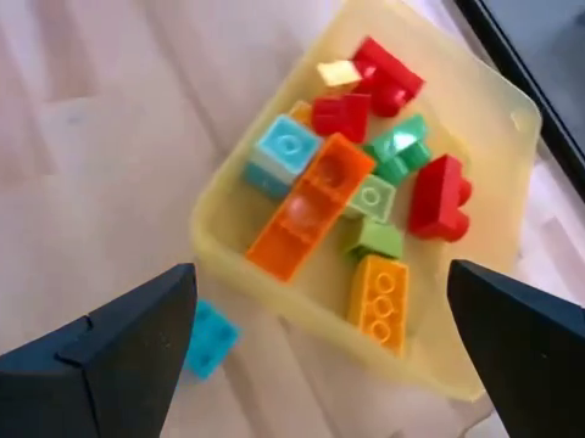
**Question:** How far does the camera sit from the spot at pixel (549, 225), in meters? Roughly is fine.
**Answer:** 0.38 meters

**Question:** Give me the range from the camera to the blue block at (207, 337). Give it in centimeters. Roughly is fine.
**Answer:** 22 centimeters

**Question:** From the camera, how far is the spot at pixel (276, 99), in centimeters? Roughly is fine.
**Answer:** 26 centimeters

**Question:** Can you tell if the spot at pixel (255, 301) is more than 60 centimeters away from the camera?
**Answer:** no

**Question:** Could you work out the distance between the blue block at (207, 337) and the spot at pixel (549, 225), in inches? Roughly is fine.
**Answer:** 14 inches

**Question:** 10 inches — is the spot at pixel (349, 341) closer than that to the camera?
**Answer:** yes

